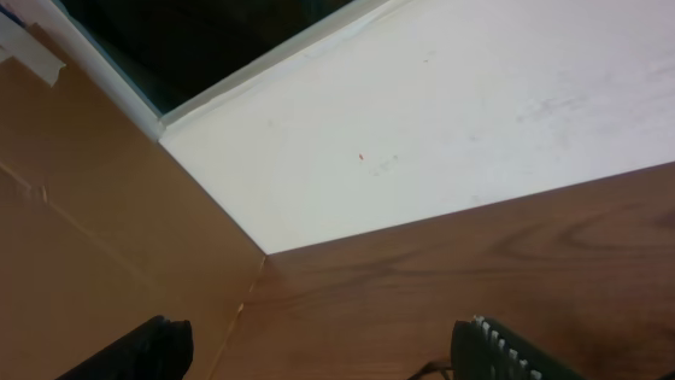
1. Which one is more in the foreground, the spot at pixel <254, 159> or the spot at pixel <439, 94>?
the spot at pixel <439, 94>
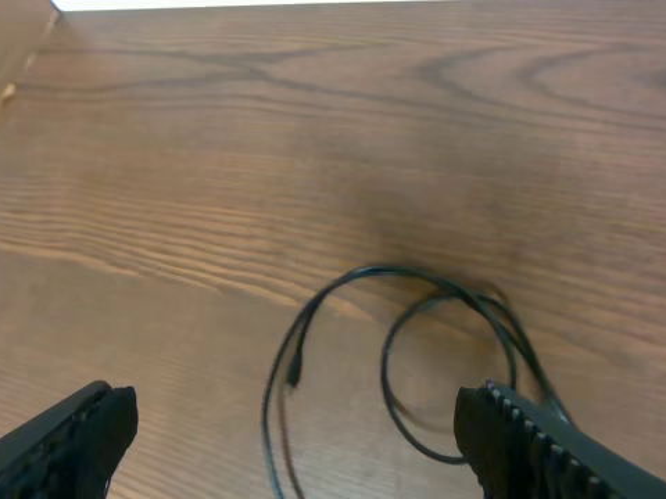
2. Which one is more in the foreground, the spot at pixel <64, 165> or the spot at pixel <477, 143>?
the spot at pixel <477, 143>
